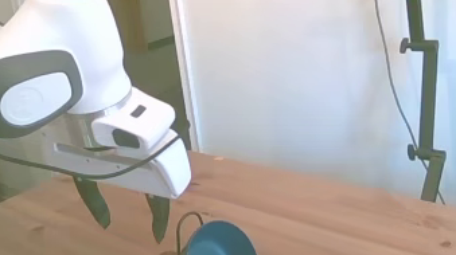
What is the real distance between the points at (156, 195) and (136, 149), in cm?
8.2
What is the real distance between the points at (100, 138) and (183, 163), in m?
0.100
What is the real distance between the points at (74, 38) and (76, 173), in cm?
22.2
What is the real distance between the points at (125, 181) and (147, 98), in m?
0.109
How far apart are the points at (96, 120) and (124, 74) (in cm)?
6.1
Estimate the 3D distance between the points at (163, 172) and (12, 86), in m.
0.196
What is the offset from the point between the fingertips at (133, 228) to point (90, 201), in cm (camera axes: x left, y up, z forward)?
5.6, 3.8, -0.8
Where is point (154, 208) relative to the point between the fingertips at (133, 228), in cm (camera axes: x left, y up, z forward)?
-3.4, 4.2, -5.9
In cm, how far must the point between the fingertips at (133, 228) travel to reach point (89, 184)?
8.9
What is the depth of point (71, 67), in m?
0.522
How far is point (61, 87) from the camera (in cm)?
51.8
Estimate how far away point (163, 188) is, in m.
0.616
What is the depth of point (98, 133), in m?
0.583
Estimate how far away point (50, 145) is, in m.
0.670
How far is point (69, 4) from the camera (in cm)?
52.2
